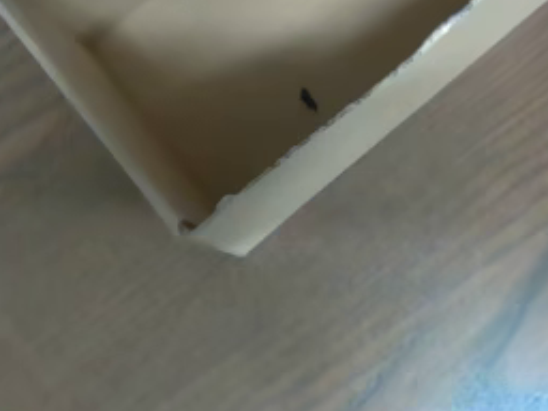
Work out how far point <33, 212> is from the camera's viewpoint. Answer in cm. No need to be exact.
35 centimetres.
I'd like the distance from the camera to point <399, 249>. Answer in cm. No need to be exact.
31 centimetres.
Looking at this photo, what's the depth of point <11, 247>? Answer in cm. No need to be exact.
35 centimetres.
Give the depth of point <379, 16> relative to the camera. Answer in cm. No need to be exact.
33 centimetres.
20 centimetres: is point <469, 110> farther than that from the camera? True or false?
True.
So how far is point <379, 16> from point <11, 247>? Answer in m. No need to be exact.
0.21 metres.
